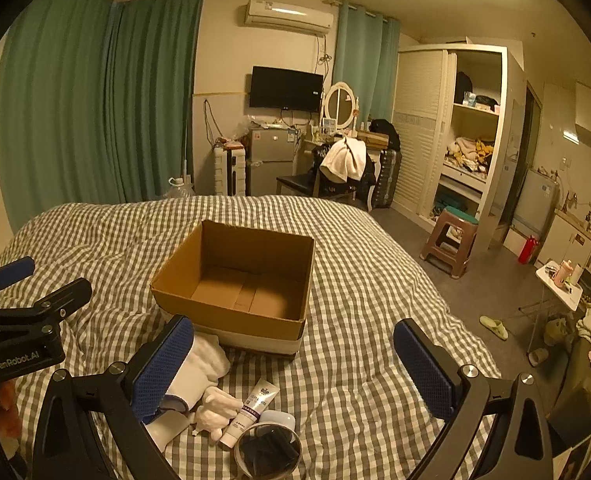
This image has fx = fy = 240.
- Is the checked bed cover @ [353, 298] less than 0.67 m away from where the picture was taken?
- yes
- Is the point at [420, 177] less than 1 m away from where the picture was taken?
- no
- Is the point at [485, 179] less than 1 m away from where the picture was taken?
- no
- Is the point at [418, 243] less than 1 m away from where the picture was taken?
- no
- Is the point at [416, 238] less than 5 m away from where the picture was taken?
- yes
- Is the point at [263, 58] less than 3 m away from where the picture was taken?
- yes
